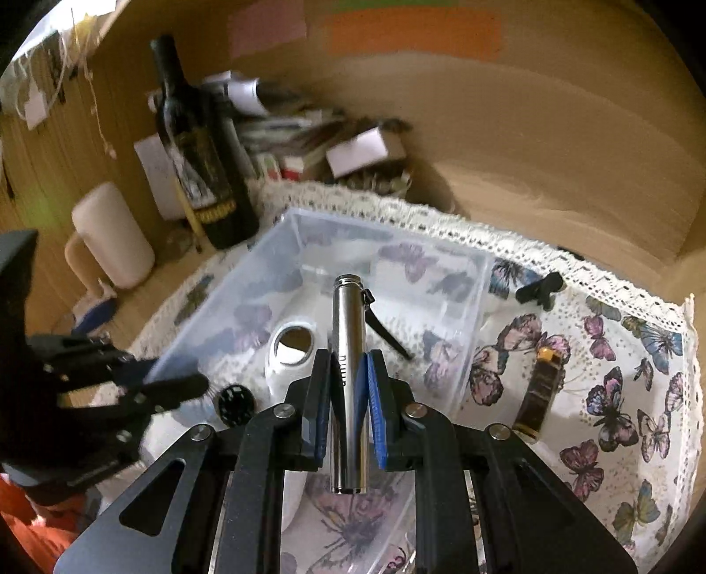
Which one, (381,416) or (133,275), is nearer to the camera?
(381,416)

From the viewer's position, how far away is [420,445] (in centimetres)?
6.8

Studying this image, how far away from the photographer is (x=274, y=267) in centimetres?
21.4

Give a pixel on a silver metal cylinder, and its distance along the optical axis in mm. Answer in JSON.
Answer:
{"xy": [349, 336], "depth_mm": 119}

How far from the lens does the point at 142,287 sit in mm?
314

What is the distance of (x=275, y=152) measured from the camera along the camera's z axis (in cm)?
27.2

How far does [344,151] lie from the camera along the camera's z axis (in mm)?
274

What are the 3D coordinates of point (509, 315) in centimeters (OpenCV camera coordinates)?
(14.5, 2.0, 21.0)

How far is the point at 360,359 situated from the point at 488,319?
15.1 centimetres

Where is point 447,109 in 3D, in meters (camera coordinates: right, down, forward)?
(0.116, -0.209, 0.244)

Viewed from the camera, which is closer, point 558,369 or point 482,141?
point 558,369

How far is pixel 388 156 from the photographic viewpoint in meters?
0.261

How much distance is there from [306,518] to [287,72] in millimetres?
484

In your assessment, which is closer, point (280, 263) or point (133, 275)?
point (280, 263)

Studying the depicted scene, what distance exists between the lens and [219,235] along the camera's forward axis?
0.308 meters

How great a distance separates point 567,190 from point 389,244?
0.249 metres

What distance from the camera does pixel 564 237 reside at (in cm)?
26.5

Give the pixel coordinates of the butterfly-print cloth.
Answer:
(618, 353)

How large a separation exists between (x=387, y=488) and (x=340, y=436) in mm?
85
